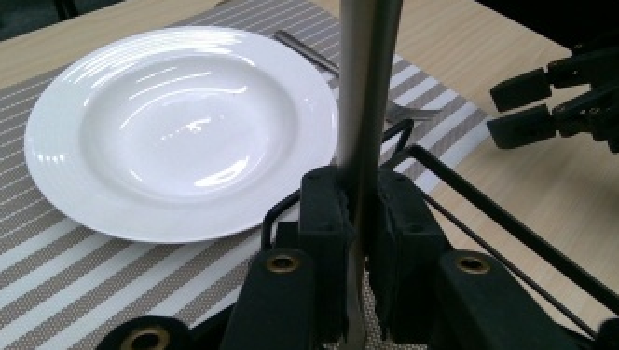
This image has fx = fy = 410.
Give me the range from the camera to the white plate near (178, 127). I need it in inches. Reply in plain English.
The range from the camera to the white plate near (178, 127) is 12.5 in.
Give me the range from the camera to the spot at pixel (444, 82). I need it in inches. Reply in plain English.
The range from the camera to the spot at pixel (444, 82) is 15.4 in.
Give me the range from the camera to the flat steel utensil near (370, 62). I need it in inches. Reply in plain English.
The range from the camera to the flat steel utensil near (370, 62) is 2.9 in.
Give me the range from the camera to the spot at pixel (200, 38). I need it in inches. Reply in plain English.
The range from the camera to the spot at pixel (200, 38) is 13.7 in.
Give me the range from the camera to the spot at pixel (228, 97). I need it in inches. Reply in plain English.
The range from the camera to the spot at pixel (228, 97) is 13.4 in.
